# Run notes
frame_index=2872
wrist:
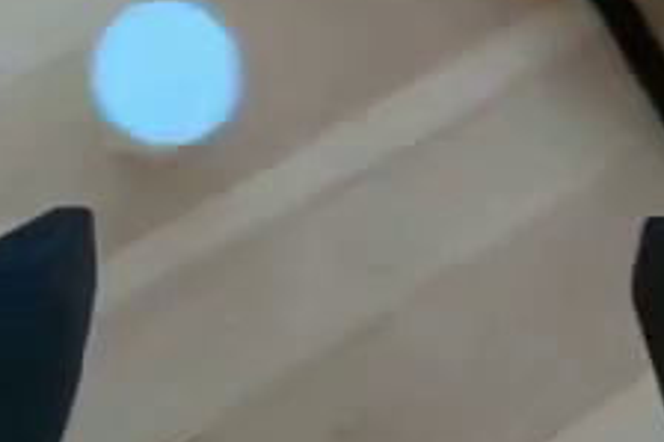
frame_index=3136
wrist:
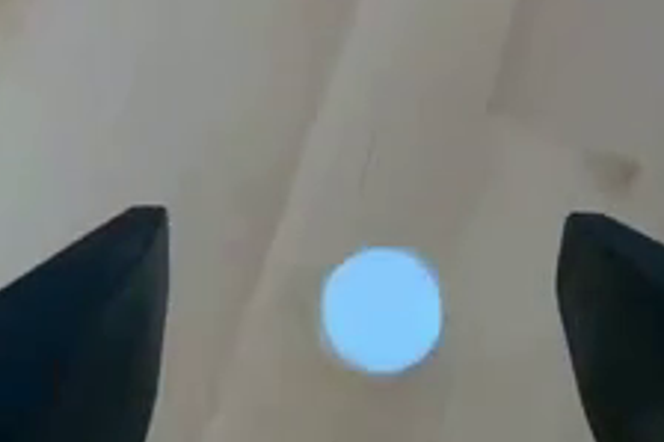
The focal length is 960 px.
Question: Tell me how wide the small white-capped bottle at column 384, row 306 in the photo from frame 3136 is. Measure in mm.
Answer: 35mm.

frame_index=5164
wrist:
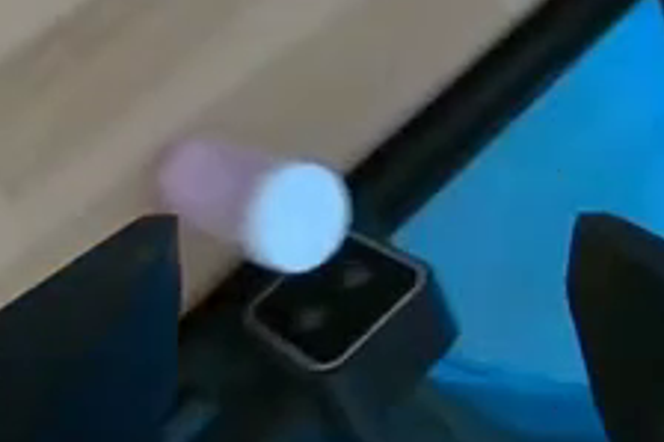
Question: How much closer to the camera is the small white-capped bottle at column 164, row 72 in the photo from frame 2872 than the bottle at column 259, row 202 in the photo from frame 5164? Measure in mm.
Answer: 54mm.

